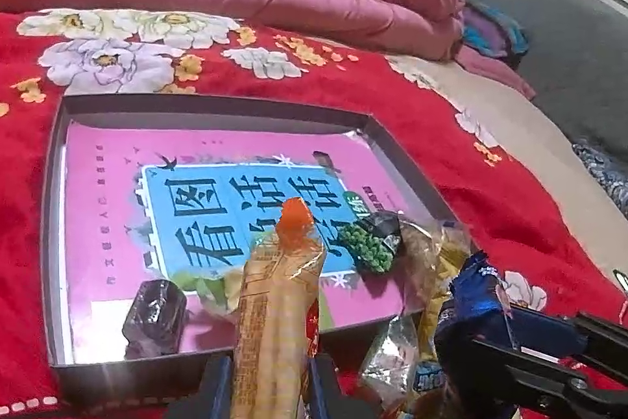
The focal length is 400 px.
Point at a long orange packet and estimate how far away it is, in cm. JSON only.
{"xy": [276, 338], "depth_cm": 11.5}
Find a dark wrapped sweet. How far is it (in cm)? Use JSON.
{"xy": [156, 318], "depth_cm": 17.8}
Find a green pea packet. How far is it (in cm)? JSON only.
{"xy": [370, 247], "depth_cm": 27.4}
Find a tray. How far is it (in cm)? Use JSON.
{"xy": [217, 107], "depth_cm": 33.1}
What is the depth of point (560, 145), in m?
0.92
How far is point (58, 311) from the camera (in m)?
0.18
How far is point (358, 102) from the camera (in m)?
0.45
